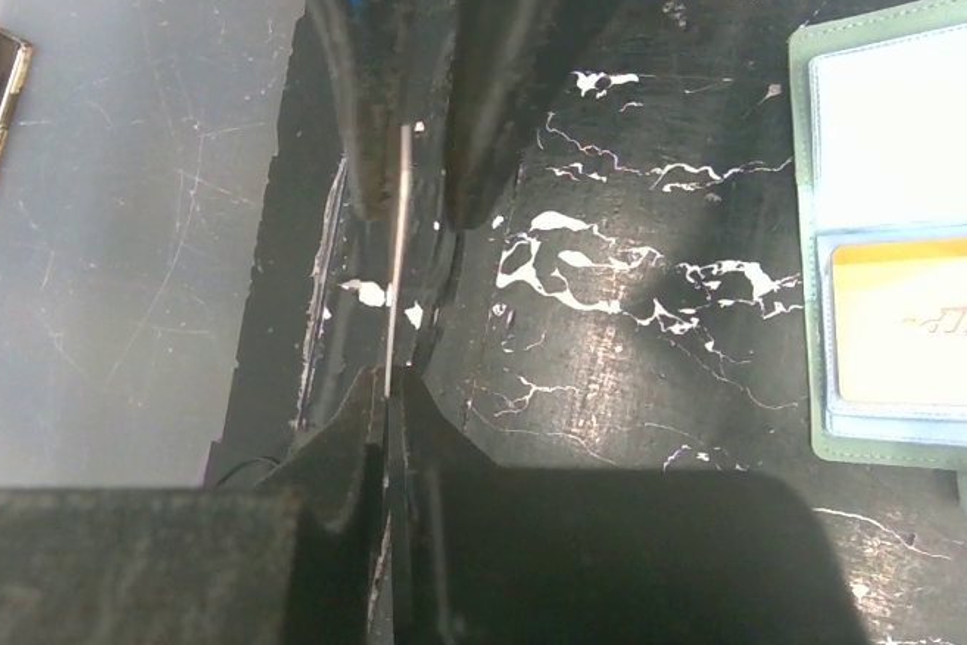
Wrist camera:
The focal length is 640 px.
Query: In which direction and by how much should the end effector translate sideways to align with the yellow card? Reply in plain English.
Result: For the yellow card: 17.9 centimetres to the right.
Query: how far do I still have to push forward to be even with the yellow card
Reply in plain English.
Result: About 5.2 centimetres along the axis.
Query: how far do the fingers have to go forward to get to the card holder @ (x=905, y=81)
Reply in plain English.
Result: Roughly 10.8 centimetres.
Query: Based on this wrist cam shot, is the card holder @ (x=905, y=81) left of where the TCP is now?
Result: No
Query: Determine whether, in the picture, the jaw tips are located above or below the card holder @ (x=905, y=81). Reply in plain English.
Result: In the picture, the jaw tips are below the card holder @ (x=905, y=81).
